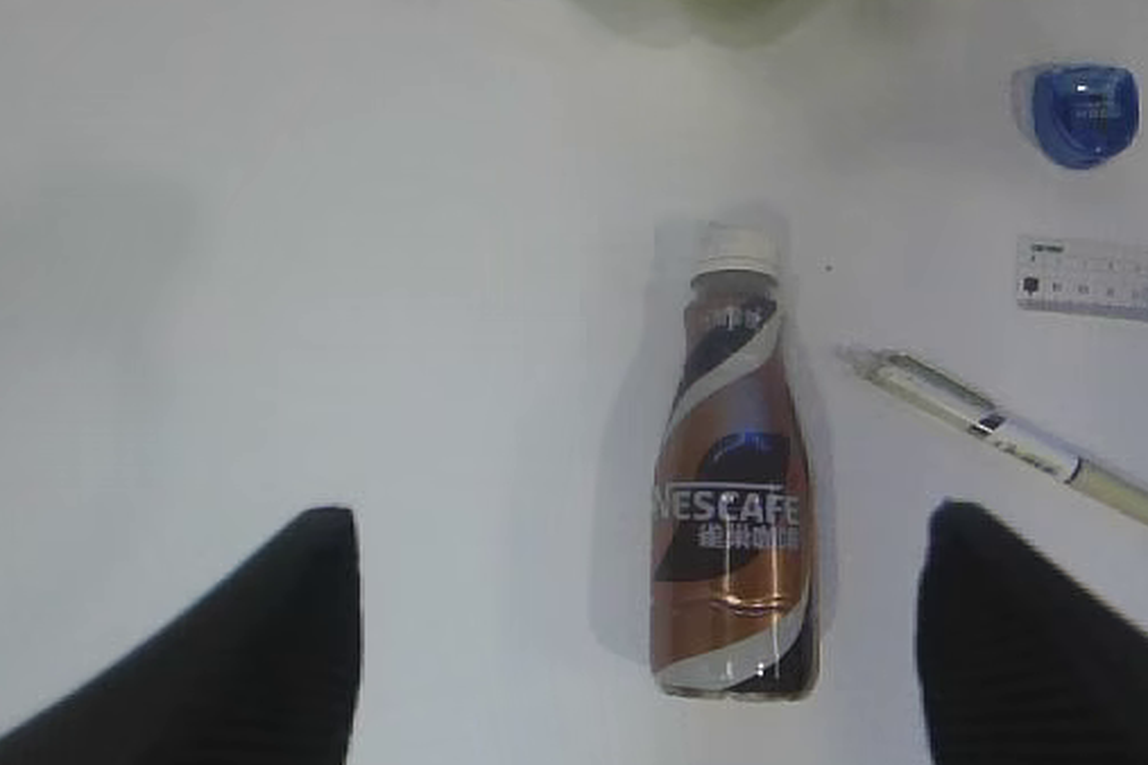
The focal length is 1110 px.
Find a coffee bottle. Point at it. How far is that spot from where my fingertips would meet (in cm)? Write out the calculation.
Where the fingertips would meet: at (640, 584), depth ~ 12.0 cm
Coffee bottle: at (732, 499), depth ~ 37.2 cm
Ahead = object depth - fingertip depth = 37.2 - 12.0 = 25.2 cm
Right of the fingertips ~ 3.5 cm
Down from the fingertips ~ 3.8 cm
Straight-line distance = sqrt(ahead**2 + right**2 + down**2) = sqrt(25.2**2 + 3.5**2 + 3.8**2) = 25.7 cm
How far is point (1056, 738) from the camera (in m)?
0.088
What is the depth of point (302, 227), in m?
0.444
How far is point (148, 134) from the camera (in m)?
0.449
